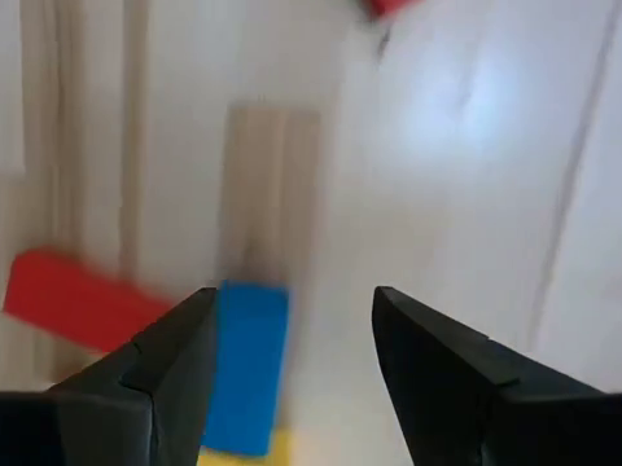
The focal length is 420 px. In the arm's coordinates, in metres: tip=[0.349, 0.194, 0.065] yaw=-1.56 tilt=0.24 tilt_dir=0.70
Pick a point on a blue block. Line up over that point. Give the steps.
Blue block: at (252, 304)
Where the gripper would land: (305, 254)
Error right in the picture ≈ -0.019 m
Error up in the picture ≈ -0.016 m
Picture right, in the arm's axes = (cos(yaw), sin(yaw)) = (cos(-1.56), sin(-1.56)) = (0.011, -1.000)
Picture up, in the arm's axes = (-sin(yaw), cos(yaw)) = (1.000, 0.011)
Move = error right · picture right + error up · picture up = -0.019 · (0.011, -1.000) + (-0.016) · (1.000, 0.011) = (-0.016, 0.019) m
Goal = tip + move = (0.349, 0.194) + (-0.016, 0.019) = (0.333, 0.213) m
Length of the move = √((-0.016)² + 0.019²) = 0.025 m
Lined up before moving (within 0.02 m)? 0.025 ≥ 0.02, so no
